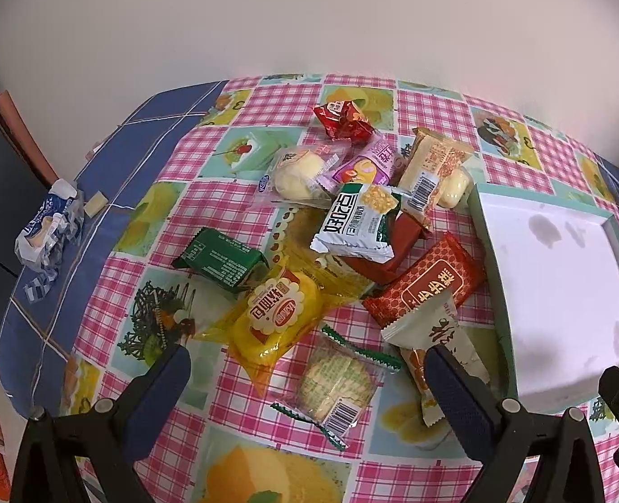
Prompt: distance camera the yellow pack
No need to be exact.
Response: approximately 183 mm

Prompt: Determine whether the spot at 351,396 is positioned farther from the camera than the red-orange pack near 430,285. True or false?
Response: false

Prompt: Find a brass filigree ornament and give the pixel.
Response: This image doesn't seem to have a brass filigree ornament in it.

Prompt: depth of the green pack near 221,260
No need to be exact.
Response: approximately 231 mm

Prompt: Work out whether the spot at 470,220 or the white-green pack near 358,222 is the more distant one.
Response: the spot at 470,220

